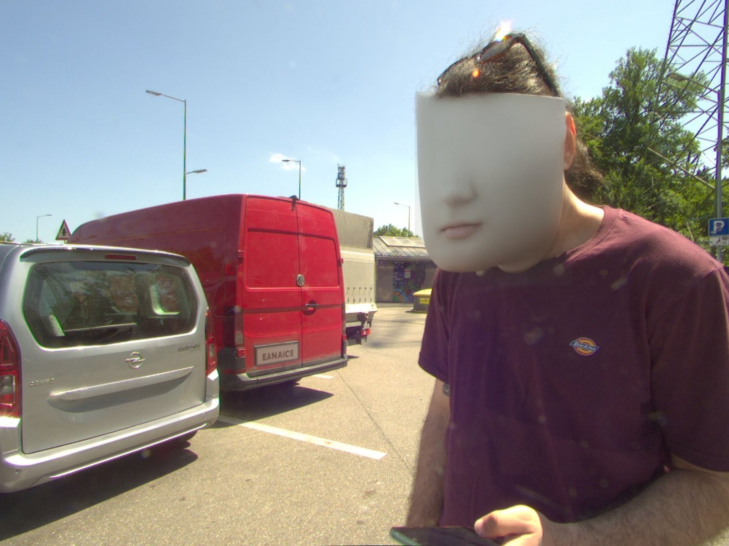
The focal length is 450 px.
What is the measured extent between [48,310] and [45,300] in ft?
0.32

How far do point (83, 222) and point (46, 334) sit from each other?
17.2 feet

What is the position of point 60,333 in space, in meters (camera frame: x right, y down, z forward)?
(-2.29, 0.39, 2.89)

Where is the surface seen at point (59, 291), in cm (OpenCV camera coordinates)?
(-243, 13, 307)

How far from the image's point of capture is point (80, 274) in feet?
9.99

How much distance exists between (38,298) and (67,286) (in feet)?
1.30

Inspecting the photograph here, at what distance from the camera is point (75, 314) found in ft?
9.53

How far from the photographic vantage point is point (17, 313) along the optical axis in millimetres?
2631

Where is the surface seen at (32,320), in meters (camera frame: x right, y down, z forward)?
(-2.25, 0.28, 2.62)

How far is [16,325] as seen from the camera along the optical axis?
2.62m

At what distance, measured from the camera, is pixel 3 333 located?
8.40 ft

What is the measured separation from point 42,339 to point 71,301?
485 mm

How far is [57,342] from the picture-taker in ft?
9.05

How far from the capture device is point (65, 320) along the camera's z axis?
3020mm

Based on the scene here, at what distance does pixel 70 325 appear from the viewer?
3055mm

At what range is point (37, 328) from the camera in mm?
2646
